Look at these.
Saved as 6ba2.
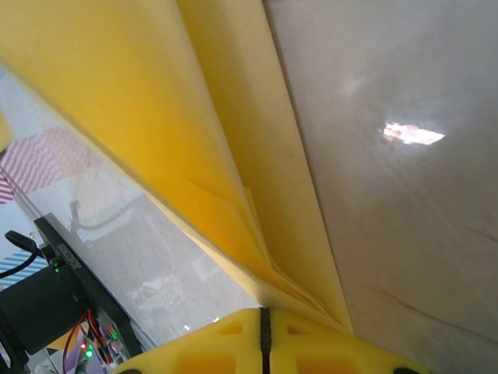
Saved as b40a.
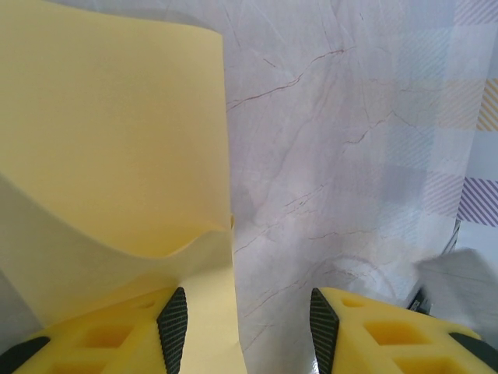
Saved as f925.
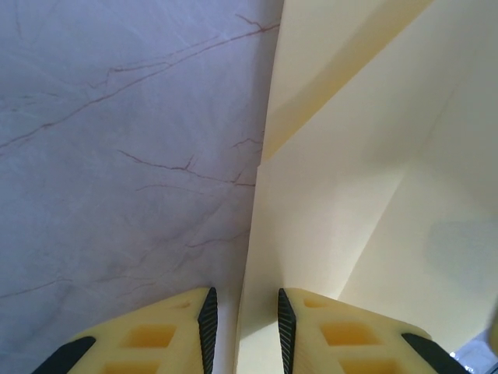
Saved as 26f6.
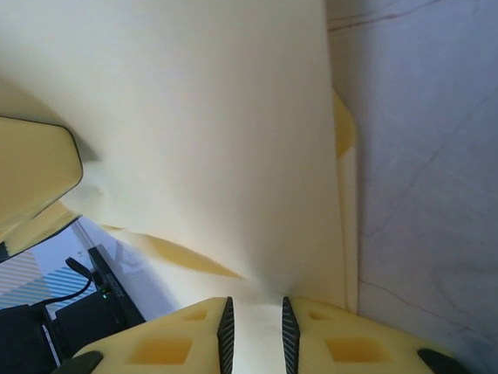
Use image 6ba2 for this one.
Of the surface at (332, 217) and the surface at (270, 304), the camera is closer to the surface at (332, 217).
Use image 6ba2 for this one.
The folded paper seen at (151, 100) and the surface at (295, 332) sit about 5.6cm from each other.
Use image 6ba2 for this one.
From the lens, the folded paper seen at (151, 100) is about 7.7cm away.
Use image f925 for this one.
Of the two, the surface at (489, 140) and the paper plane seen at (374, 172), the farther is the surface at (489, 140).
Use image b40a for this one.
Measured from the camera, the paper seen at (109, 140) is 7.1cm away.
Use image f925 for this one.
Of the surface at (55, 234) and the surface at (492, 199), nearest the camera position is the surface at (55, 234).
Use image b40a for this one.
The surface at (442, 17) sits 23.8cm from the camera.
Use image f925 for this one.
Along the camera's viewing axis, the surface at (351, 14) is 8.3cm out.
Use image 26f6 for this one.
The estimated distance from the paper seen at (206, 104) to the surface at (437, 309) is 6.1cm.
